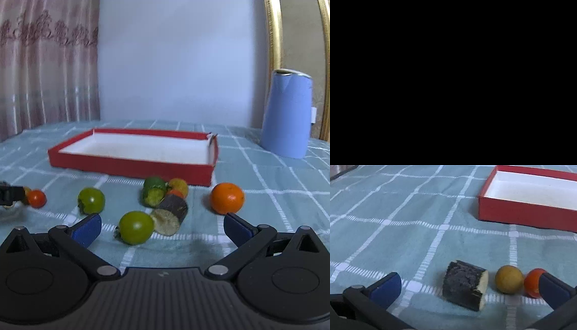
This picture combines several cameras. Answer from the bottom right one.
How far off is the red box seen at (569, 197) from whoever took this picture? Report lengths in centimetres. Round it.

36 centimetres.

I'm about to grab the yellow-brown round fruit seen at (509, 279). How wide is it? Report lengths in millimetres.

25 millimetres.

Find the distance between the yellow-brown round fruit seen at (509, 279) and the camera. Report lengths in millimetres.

169 millimetres.

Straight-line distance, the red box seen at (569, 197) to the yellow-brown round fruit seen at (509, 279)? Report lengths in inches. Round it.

10 inches.

